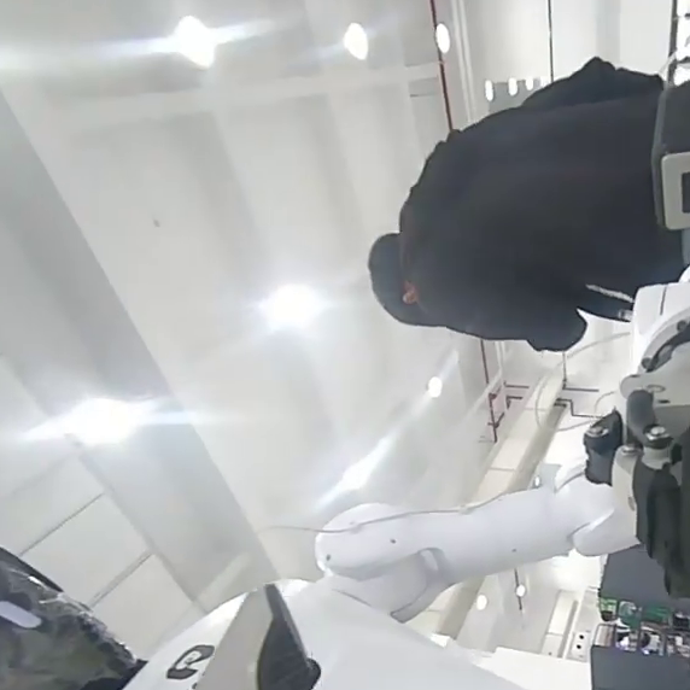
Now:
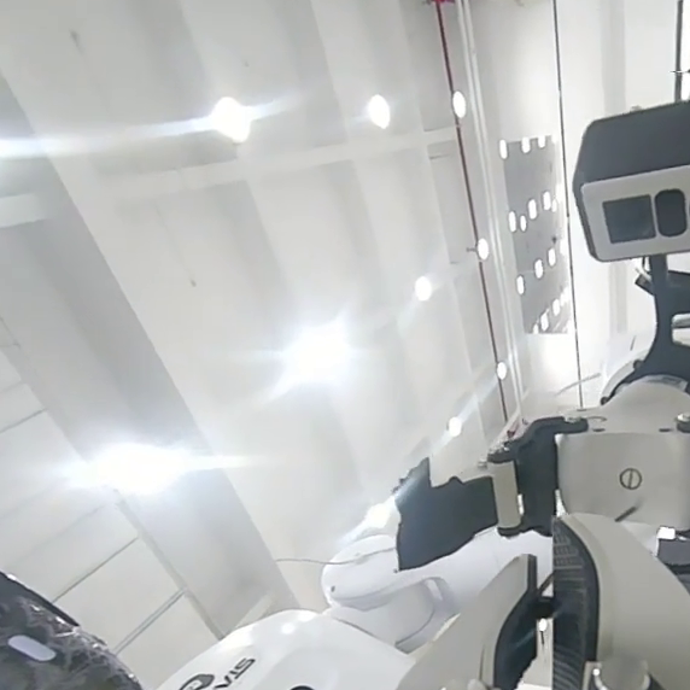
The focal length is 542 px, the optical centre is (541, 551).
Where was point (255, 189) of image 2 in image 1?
[221, 121]
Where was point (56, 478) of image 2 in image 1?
[13, 429]
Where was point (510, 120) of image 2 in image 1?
[497, 59]
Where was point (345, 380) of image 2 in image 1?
[322, 333]
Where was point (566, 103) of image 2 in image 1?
[556, 44]
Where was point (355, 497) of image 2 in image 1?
[332, 458]
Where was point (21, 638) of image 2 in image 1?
[3, 604]
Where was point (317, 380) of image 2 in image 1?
[292, 333]
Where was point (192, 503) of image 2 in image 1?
[160, 460]
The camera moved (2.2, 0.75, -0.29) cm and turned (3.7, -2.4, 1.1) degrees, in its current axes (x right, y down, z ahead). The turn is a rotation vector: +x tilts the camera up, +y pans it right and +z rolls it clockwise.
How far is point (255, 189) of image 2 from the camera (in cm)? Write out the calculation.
In image 1: (221, 121)
Lens distortion: small
Corrected for the turn = (221, 121) rotated by (-3.7, 2.4, -1.1) degrees = (257, 190)
Parallax in x = 257 − 255 = 2 px, too small to triangulate
Depth by eye ≈ 387.2 cm
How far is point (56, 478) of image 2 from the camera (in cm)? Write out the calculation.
In image 1: (13, 429)
Lens distortion: small
Corrected for the turn = (13, 429) rotated by (-3.7, 2.4, -1.1) degrees = (59, 479)
Parallax in x = 59 − 56 = 3 px, too small to triangulate
Depth by eye ≈ 314.2 cm
